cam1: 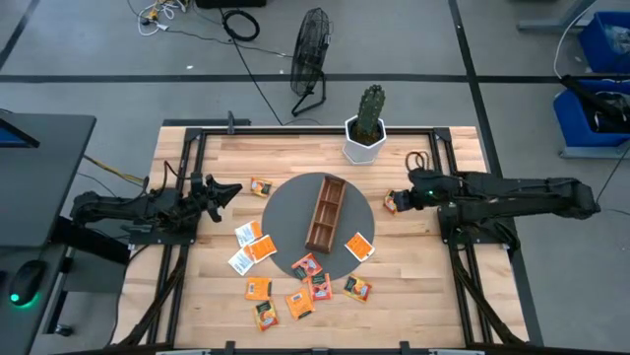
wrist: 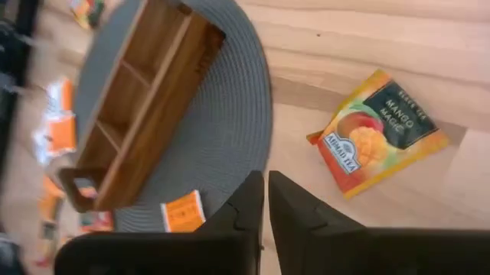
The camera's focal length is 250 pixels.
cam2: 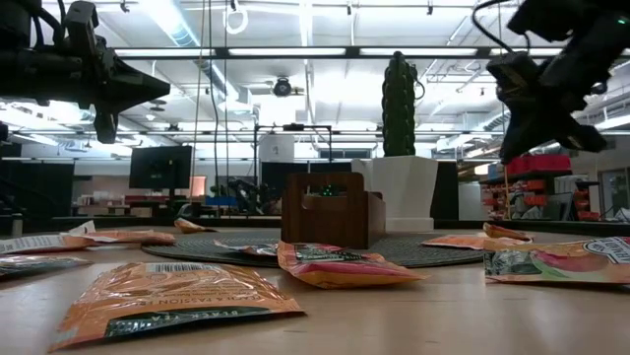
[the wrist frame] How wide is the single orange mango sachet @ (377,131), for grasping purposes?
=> Around 3.0in across.
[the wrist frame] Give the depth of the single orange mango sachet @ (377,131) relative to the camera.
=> Its depth is about 7.0in.
